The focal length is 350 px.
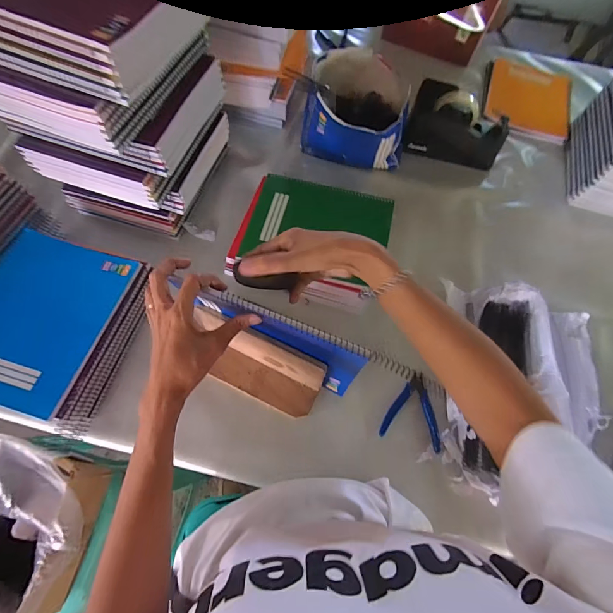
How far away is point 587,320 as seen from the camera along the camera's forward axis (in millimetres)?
583

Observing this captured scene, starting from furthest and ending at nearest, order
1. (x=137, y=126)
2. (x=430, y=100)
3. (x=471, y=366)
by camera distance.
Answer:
1. (x=430, y=100)
2. (x=137, y=126)
3. (x=471, y=366)

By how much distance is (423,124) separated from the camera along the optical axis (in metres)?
0.722

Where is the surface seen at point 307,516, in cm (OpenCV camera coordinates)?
(0.1, 22.9, 38.5)

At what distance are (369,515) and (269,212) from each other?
487mm

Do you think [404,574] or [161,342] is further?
[161,342]

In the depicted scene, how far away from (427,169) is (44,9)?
2.128 ft

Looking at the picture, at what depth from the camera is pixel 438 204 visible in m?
0.696

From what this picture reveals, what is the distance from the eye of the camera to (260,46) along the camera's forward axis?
0.628 metres

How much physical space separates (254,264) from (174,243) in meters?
0.348

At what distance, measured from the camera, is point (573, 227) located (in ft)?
2.186

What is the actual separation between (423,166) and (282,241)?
0.485 meters

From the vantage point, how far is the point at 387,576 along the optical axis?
0.789 feet

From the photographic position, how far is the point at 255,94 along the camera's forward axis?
2.268ft

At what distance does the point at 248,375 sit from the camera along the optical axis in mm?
543

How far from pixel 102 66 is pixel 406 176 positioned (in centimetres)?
55.3

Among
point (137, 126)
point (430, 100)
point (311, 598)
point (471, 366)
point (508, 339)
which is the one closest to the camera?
point (311, 598)

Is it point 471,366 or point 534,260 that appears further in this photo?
point 534,260

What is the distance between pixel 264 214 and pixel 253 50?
11.54 inches

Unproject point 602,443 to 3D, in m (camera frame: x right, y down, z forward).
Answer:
(0.429, 0.198, 0.512)

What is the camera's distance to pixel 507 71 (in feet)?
2.905

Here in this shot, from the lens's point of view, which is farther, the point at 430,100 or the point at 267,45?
the point at 430,100

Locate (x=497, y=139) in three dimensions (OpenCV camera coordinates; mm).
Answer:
(376, -328, 694)
